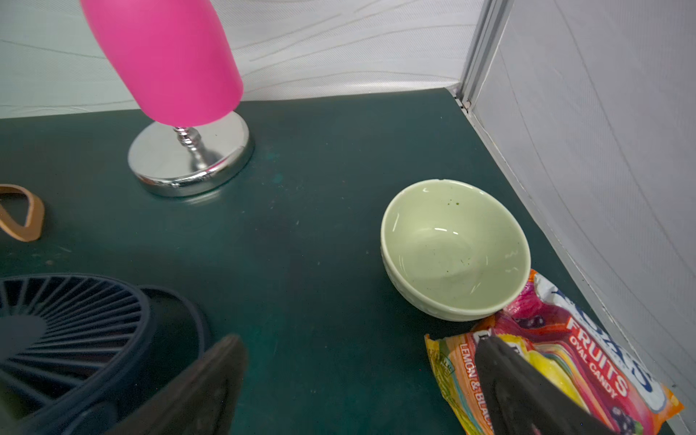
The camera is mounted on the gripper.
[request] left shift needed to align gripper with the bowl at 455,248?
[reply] No.
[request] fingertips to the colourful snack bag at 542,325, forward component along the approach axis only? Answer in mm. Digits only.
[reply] 58
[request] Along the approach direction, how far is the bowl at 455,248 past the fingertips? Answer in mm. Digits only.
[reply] 143
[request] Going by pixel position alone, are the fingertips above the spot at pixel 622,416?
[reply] Yes.
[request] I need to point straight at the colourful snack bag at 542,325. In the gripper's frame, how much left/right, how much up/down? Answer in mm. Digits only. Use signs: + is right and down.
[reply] 128, 54
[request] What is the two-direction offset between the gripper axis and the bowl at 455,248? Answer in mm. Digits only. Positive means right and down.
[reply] 97, 52
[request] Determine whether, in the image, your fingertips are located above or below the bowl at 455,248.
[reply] Below.
